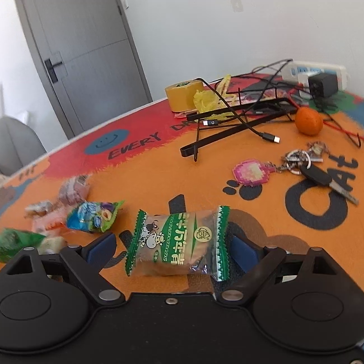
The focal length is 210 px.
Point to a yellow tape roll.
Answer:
[182, 94]

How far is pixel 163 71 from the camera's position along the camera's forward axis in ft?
4.497

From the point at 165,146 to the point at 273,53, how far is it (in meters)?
0.550

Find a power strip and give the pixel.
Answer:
(339,70)

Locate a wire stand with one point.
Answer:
(236, 123)

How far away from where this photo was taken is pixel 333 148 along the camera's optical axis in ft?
0.717

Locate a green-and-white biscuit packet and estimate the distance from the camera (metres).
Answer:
(178, 242), 0.146 metres

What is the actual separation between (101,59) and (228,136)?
173.6 cm

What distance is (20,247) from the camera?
130 millimetres

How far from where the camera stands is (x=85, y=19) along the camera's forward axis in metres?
1.230

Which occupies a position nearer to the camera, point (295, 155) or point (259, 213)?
point (259, 213)

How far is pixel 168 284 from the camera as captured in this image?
14.4 centimetres

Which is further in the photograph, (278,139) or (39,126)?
(39,126)

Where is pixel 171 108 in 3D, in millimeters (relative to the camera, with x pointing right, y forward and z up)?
(-20, 417, 152)

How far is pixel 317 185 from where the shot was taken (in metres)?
0.182

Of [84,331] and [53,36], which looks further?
[53,36]

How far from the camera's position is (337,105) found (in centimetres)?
31.4

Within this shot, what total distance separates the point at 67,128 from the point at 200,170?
5.915 feet

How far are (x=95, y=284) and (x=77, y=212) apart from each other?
0.149 m

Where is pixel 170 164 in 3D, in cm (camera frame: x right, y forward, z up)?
(-1.5, 26.8, 2.2)

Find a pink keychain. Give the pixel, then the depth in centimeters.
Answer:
[250, 171], 21.9 centimeters

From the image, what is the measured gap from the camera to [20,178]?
0.379m

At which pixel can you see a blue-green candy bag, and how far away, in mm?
(94, 216), 184 mm
